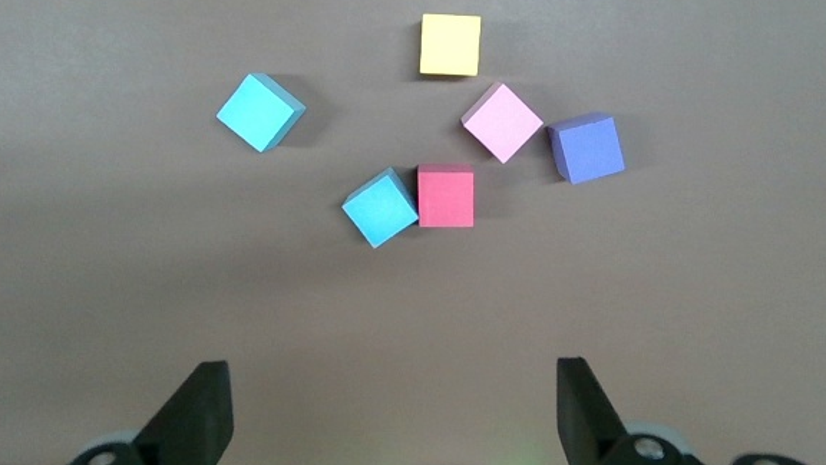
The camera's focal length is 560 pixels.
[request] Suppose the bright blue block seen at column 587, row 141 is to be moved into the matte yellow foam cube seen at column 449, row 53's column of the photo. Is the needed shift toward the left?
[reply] yes
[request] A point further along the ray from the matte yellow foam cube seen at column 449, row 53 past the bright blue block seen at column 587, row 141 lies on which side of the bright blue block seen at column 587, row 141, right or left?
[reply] right
